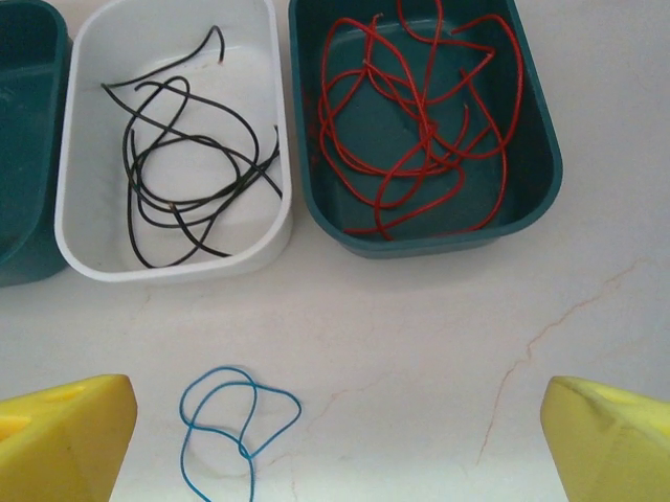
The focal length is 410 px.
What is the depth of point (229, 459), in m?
0.28
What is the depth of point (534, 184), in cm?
27.4
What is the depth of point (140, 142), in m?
0.36
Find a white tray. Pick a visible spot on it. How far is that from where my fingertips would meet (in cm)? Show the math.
Where the fingertips would meet: pixel (338, 398), depth: about 9.4 cm
White tray: pixel (73, 246), depth: about 27.5 cm
Ahead = object depth - fingertip depth = 27.5 - 9.4 = 18.1 cm
Right of the fingertips: about -17.6 cm
Down from the fingertips: about -3.7 cm
Distance = sqrt(ahead^2 + right^2 + down^2) = sqrt(18.1^2 + (-17.6)^2 + (-3.7)^2) = 25.5 cm
